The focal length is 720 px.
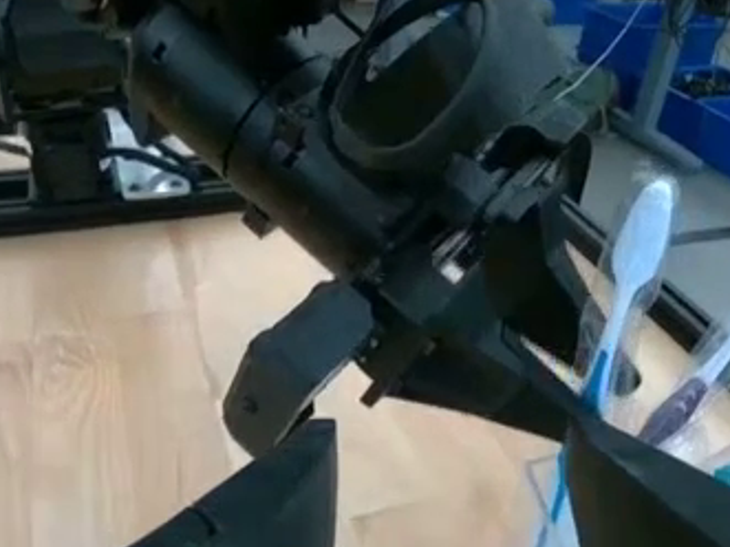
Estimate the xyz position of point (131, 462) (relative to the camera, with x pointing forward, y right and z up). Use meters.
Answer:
(0.353, -0.117, -0.095)

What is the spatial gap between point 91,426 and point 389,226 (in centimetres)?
23.3

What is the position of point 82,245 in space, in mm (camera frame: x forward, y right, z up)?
(518, -203, 19)

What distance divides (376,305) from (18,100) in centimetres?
37.6

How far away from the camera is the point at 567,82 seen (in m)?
0.229

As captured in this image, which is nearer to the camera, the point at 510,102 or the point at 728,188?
the point at 510,102

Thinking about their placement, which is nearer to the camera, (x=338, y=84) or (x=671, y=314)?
(x=338, y=84)

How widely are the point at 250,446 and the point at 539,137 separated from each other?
12.5 cm

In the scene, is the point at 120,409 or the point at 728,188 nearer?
the point at 120,409

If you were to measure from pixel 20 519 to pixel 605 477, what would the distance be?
31.2 cm

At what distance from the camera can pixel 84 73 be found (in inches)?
18.56

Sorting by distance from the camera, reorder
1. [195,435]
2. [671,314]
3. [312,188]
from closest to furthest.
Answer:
[312,188] < [195,435] < [671,314]

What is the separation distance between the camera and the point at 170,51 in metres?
0.222

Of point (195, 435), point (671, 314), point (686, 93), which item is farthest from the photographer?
point (686, 93)

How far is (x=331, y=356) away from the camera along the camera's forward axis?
0.585ft

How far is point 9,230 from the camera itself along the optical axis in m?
0.517

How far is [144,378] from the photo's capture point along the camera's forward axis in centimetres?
40.4

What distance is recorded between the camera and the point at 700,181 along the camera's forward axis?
2.740 meters

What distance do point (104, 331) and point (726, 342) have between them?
347 mm

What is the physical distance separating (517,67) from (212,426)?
25.5 cm

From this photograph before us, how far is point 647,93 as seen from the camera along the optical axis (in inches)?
117.05

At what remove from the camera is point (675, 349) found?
459mm

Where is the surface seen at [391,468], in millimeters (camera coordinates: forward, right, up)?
(360, 14, -101)
